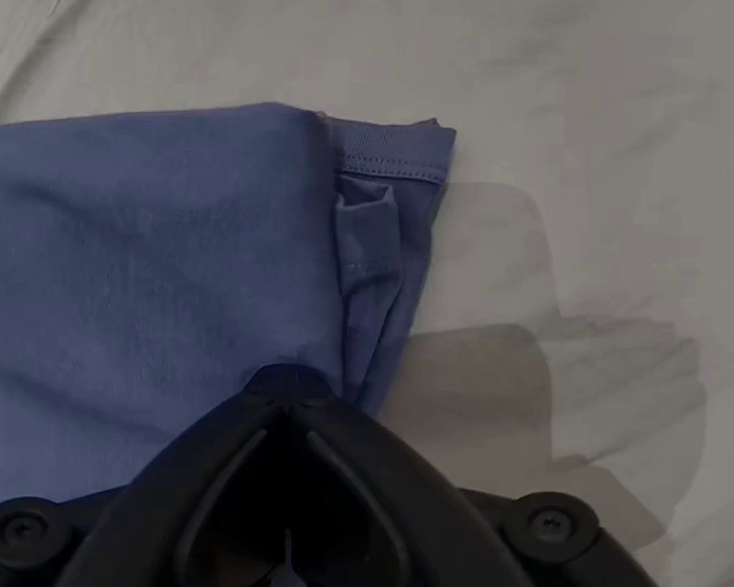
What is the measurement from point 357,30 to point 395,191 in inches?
2.72

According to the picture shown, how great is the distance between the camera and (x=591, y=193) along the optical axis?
0.104 metres

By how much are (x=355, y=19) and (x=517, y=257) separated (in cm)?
10.3

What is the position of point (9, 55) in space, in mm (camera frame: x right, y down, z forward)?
(-257, -163, 152)

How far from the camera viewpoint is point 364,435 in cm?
7.8

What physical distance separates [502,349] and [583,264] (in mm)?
34

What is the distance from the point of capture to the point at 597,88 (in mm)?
105

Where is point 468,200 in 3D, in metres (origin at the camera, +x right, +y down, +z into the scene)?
(0.030, -0.026, 0.108)

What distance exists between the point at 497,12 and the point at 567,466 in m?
0.151

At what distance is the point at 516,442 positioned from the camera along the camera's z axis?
0.340 ft

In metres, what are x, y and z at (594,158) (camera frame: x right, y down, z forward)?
(0.074, -0.037, 0.104)

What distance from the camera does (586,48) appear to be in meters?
0.106

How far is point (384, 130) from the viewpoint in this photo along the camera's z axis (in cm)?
10.9

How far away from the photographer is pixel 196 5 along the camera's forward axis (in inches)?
5.10

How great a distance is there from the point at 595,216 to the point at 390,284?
0.216 feet

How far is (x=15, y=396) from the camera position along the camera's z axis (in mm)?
111

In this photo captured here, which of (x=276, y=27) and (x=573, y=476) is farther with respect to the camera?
(x=276, y=27)

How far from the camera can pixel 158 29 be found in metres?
0.131

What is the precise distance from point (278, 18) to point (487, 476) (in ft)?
0.583
